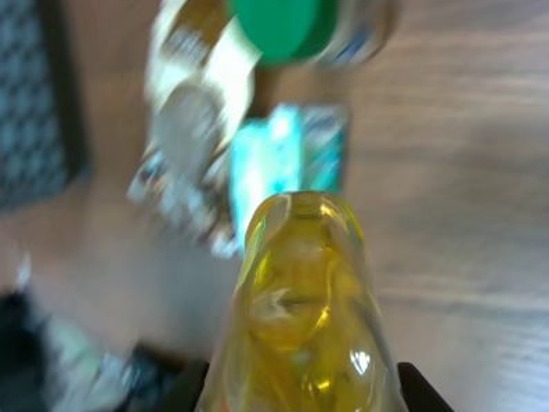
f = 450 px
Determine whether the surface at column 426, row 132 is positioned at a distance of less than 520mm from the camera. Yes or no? Yes
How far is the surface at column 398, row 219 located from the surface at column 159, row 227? 321mm
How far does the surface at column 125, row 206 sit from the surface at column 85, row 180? 104mm
